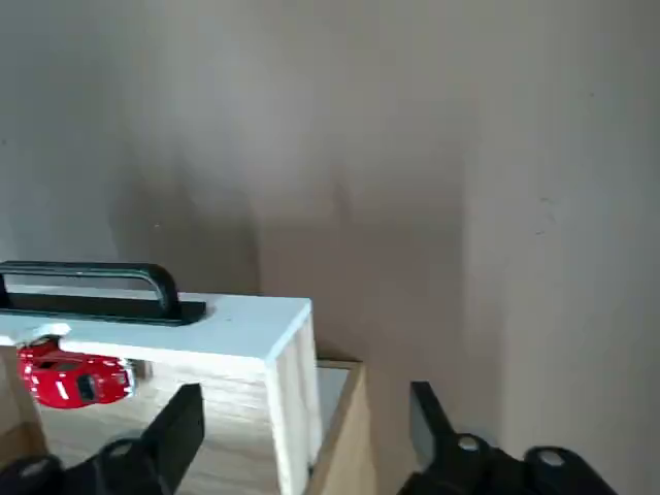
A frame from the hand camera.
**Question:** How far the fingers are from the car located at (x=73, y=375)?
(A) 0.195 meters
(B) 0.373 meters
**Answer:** A

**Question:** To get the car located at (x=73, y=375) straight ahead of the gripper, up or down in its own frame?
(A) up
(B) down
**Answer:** B

